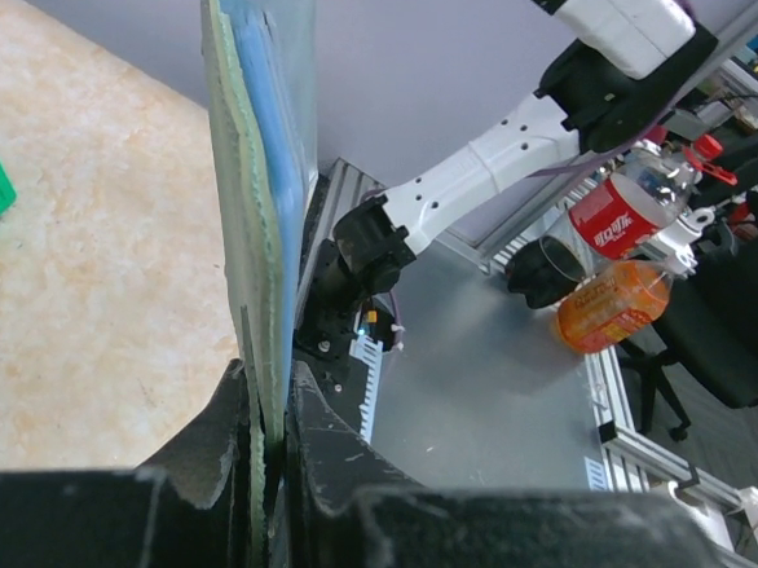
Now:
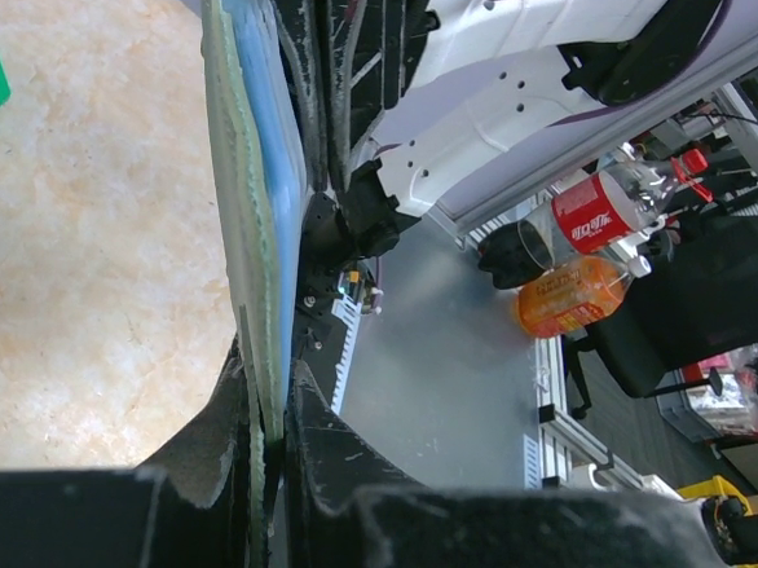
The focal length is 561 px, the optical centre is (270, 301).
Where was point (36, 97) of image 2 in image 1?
[43, 195]
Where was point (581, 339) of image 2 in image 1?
[661, 353]
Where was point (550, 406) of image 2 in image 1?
[610, 424]
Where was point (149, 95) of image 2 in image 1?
[149, 176]
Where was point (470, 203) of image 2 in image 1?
[489, 228]
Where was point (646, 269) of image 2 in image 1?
[686, 265]
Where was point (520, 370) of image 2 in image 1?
[571, 389]
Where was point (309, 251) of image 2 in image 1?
[321, 297]
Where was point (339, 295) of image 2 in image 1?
[356, 336]
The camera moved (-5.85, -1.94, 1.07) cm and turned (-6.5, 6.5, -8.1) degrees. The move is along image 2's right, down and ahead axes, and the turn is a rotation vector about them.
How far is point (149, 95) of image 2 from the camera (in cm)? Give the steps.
Match in image 1: (149, 176)
Lens distortion: small
With the camera's turn undone = (149, 176) rotated by (6.5, -6.5, 8.1) degrees = (100, 81)
Shift in x = 100 - 149 = -49 px
Pixels from centre = 100 - 270 = -170 px
Depth = (focal length * move right - pixels from centre * move ahead) / shift = (561 * (-5.85) - (-170) * 1.07) / (-49) = (-3281.85 - (-181.9)) / (-49) = -3099.95 / (-49) = 63.3 cm
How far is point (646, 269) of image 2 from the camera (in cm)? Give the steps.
Match in image 1: (686, 265)
Lens distortion: small
With the camera's turn undone = (686, 265) rotated by (6.5, -6.5, 8.1) degrees = (603, 257)
Shift in x = 603 - 646 = -43 px
Pixels from centre = 603 - 270 = 333 px
Depth = (focal length * move right - pixels from centre * move ahead) / shift = (561 * (-5.85) - 333 * 1.07) / (-43) = (-3281.85 - 356.31) / (-43) = -3638.16 / (-43) = 84.6 cm
